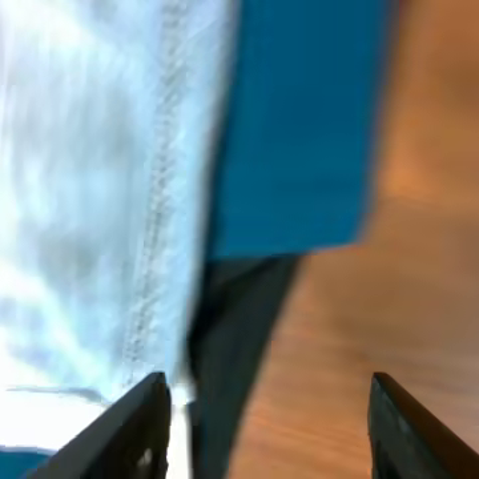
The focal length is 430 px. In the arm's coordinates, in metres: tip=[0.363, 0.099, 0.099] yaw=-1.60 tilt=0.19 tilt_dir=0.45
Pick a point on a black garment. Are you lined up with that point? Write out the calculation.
Black garment: at (246, 284)
Spot straight below the gripper: (290, 257)
Error right in the image ≈ -0.020 m
Error up in the image ≈ -0.015 m
Image right, in the arm's axes = (cos(yaw), sin(yaw)) = (cos(-1.60), sin(-1.60)) = (-0.029, -1.000)
Image up, in the arm's axes = (-sin(yaw), cos(yaw)) = (1.000, -0.029)
Move = error right × image right + error up × image up = -0.020 × (-0.029, -1.000) + (-0.015) × (1.000, -0.029) = (-0.014, 0.020) m
New position = tip + move = (0.363, 0.099) + (-0.014, 0.020) = (0.349, 0.119) m
Length of the move = √((-0.014)² + 0.020²) = 0.024 m
Lined up (within 0.02 m)? 0.024 ≥ 0.02, so no
